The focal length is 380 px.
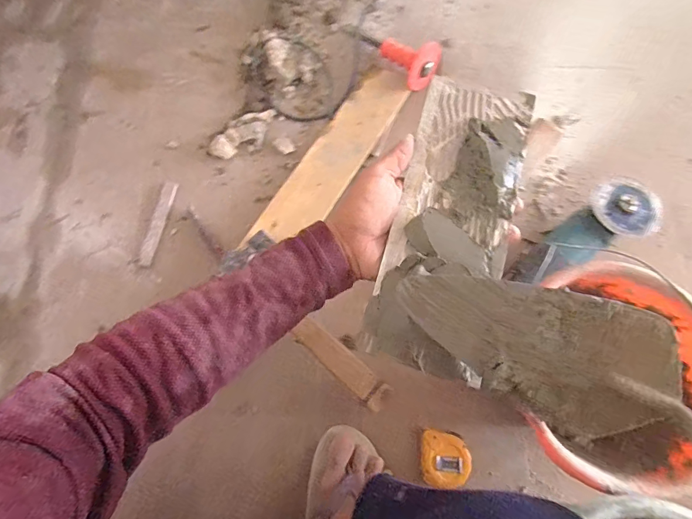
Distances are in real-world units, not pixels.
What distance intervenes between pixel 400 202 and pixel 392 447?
375mm

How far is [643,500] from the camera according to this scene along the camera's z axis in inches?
14.20

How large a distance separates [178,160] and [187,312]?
1.482ft

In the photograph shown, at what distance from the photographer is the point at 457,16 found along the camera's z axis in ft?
2.397

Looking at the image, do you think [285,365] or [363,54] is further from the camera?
[363,54]

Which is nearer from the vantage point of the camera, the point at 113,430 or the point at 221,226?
the point at 113,430

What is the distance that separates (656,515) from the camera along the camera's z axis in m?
0.352

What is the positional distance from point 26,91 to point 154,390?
0.695 meters

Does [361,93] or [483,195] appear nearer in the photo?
[483,195]

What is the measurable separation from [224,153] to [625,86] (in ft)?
2.387

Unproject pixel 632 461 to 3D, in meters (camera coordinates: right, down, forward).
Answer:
(0.325, 0.229, 0.426)

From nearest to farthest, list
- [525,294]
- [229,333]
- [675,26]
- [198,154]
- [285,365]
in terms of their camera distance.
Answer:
1. [525,294]
2. [229,333]
3. [285,365]
4. [198,154]
5. [675,26]

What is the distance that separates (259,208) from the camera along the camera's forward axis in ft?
2.029

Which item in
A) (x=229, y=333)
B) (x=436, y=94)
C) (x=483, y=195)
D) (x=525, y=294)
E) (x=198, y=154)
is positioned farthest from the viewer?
(x=198, y=154)

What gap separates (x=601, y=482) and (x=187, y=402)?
402 millimetres

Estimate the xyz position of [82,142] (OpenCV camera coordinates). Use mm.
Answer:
(-443, -197, 634)

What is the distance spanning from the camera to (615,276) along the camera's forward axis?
442mm

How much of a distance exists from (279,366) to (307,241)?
30.3cm

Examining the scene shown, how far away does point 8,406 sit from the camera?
0.697ft

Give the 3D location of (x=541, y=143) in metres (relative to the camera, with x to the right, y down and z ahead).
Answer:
(0.327, -0.195, 0.630)

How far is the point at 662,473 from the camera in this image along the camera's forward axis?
1.314 ft

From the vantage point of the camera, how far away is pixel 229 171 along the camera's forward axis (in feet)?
2.075

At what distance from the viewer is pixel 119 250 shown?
23.18 inches
